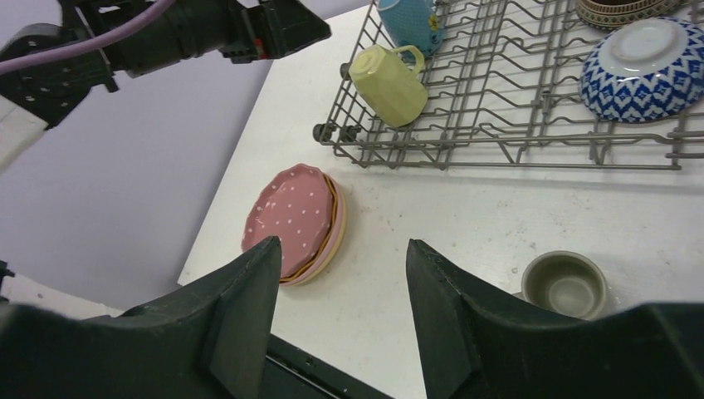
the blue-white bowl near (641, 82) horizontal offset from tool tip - Right by 0.289 m.
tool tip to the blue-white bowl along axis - 0.228 m.
